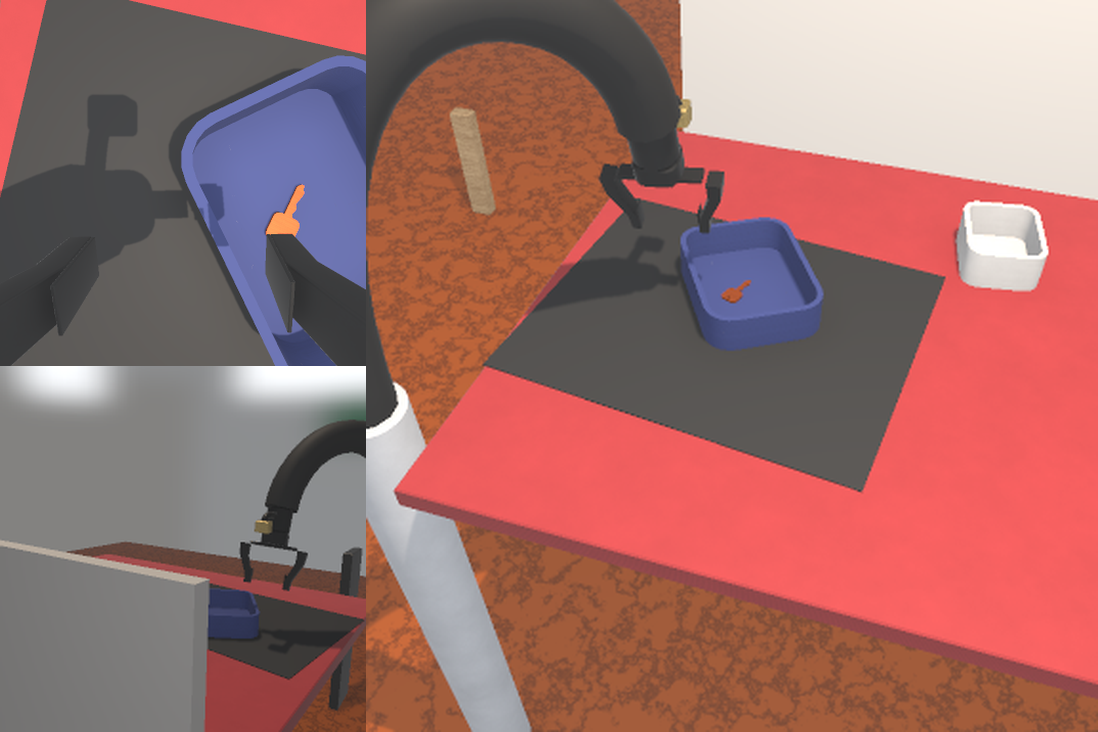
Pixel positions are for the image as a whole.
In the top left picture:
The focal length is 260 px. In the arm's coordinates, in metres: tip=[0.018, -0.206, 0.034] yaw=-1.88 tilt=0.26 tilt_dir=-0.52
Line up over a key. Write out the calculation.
Key: at (286, 219)
Going straight down, the gripper lands at: (184, 219)
Offset right in the image ≈ 0.080 m
Offset up in the image ≈ -0.002 m
Image right, in the arm's axes = (cos(yaw), sin(yaw)) = (cos(-1.88), sin(-1.88)) = (-0.304, -0.953)
Image up, in the arm's axes = (-sin(yaw), cos(yaw)) = (0.953, -0.304)
Move = offset right × image right + offset up × image up = 0.080 × (-0.304, -0.953) + (-0.002) × (0.953, -0.304) = (-0.026, -0.076) m
New position = tip + move = (0.018, -0.206) + (-0.026, -0.076) = (-0.008, -0.282) m
Length of the move = √((-0.026)² + (-0.076)²) = 0.080 m
Lined up already (within 0.02 m)? 0.080 ≥ 0.02, so no
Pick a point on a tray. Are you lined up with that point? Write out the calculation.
Tray: at (340, 211)
Going straight down, the gripper lands at: (184, 219)
Offset right in the image ≈ 0.126 m
Offset up in the image ≈ 0.003 m
Image right, in the arm's axes = (cos(yaw), sin(yaw)) = (cos(-1.88), sin(-1.88)) = (-0.304, -0.953)
Image up, in the arm's axes = (-sin(yaw), cos(yaw)) = (0.953, -0.304)
Move = offset right × image right + offset up × image up = 0.126 × (-0.304, -0.953) + 0.003 × (0.953, -0.304) = (-0.035, -0.121) m
New position = tip + move = (0.018, -0.206) + (-0.035, -0.121) = (-0.017, -0.327) m
Length of the move = √((-0.035)² + (-0.121)²) = 0.126 m
Lined up (within 0.02 m)? 0.126 ≥ 0.02, so no
